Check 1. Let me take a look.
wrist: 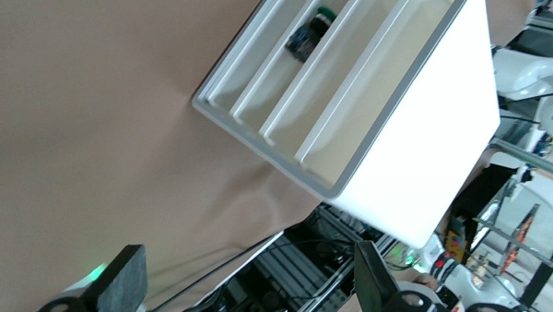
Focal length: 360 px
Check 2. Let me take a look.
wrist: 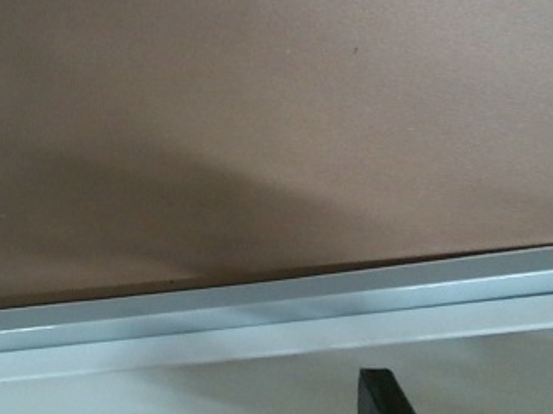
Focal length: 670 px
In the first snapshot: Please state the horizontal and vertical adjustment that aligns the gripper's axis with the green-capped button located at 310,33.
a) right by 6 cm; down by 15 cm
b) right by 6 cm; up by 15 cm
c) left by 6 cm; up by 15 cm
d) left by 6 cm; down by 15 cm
b) right by 6 cm; up by 15 cm
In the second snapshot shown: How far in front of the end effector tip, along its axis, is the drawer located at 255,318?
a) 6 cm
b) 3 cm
b) 3 cm
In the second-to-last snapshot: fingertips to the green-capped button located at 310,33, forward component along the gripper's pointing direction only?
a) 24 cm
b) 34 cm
b) 34 cm
